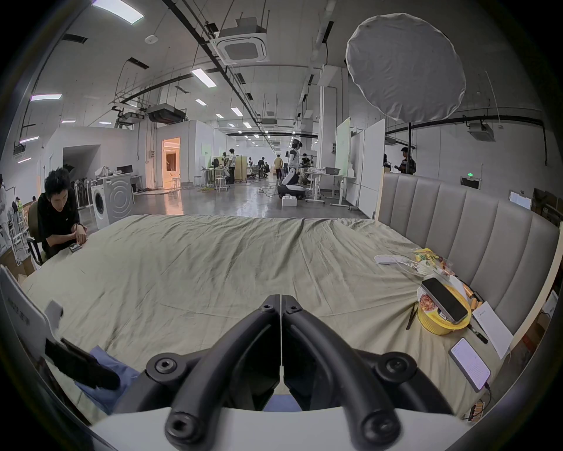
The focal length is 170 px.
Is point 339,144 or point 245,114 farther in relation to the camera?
point 245,114

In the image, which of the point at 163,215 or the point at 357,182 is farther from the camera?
the point at 357,182

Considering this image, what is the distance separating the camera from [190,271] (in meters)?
0.467

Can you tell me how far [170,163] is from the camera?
19.850 feet

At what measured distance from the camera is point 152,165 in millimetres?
5535

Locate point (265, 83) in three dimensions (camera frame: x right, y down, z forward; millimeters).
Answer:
(-675, -5890, 5245)

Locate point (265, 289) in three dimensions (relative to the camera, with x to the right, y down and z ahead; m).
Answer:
(-0.043, 0.172, 0.425)

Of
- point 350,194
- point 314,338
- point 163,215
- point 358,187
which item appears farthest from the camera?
point 350,194

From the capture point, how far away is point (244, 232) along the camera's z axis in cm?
79.6

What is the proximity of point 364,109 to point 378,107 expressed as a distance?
672.7 cm

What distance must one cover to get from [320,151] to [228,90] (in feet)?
14.940

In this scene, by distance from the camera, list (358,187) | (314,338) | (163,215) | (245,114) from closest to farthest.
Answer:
(314,338) < (163,215) < (358,187) < (245,114)

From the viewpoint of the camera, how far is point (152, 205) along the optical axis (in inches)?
143.72

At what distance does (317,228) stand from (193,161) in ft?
22.627

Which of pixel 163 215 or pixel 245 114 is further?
pixel 245 114

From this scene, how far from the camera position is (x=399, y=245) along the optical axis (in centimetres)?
66.6

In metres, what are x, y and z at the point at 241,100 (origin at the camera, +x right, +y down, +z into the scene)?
(-1.585, -4.915, 5.233)

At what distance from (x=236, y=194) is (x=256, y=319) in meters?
5.078

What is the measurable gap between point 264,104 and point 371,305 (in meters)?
8.415

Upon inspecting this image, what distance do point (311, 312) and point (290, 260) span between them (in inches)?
9.52

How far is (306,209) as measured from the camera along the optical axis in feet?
11.135

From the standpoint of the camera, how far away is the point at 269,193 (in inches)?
189.60

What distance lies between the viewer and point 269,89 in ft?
18.555
